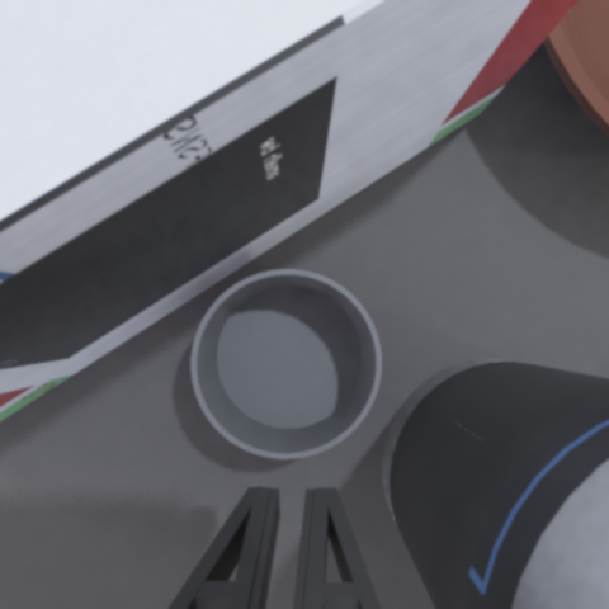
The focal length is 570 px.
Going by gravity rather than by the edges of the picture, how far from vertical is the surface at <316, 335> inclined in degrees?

90°

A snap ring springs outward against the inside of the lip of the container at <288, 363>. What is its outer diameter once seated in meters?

0.044 m

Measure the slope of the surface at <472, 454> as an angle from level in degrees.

90°

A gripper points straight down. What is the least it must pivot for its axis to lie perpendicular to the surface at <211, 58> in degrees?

0°

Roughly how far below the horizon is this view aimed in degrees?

88°

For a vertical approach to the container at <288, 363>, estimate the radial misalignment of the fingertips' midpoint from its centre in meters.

0.024 m

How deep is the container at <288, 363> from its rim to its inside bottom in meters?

0.028 m

